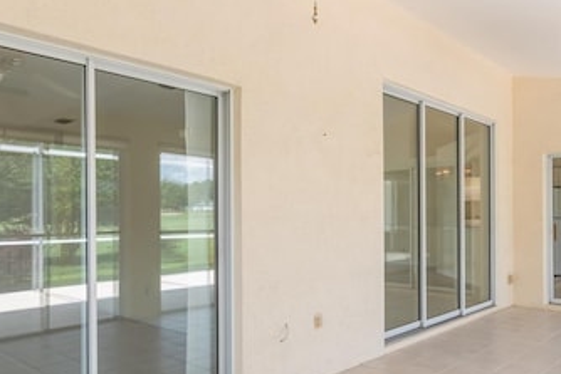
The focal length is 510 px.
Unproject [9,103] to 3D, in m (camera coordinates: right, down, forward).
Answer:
(-1.43, -0.44, 2.79)

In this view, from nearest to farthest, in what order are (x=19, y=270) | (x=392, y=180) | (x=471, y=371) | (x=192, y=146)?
1. (x=19, y=270)
2. (x=192, y=146)
3. (x=471, y=371)
4. (x=392, y=180)

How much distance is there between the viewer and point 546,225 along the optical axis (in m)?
6.89

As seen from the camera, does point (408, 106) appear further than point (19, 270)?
Yes

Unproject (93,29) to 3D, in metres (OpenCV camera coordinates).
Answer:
(-1.00, -0.84, 2.83)

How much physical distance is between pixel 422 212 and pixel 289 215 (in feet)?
6.94

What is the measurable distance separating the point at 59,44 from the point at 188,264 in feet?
5.28

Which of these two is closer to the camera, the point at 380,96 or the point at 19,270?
the point at 19,270

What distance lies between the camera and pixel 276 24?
151 inches

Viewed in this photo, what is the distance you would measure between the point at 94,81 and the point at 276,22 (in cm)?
146

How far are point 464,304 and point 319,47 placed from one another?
149 inches

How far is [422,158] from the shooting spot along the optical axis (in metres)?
5.44

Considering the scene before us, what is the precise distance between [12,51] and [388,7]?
11.1 feet

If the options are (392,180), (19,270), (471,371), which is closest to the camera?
(19,270)

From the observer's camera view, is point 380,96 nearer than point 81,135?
No

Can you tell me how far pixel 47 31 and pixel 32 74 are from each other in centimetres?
31

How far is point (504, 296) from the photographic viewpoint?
6.90 metres

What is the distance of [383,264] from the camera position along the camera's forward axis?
4.71 metres

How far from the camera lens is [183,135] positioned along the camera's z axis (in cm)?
353

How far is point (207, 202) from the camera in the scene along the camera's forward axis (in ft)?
11.8

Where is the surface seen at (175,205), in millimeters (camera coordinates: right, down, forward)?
(-713, 130, 3541)

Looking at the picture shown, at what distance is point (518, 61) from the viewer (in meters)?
6.26

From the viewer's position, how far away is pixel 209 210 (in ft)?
11.8
